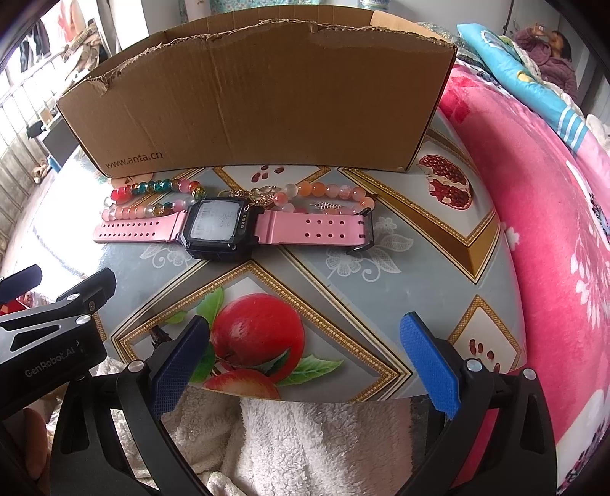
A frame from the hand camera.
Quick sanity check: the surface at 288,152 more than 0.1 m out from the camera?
Yes.
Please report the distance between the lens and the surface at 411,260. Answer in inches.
6.3 in.
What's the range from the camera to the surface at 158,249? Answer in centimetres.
16.3 cm.
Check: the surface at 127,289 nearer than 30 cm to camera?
Yes.
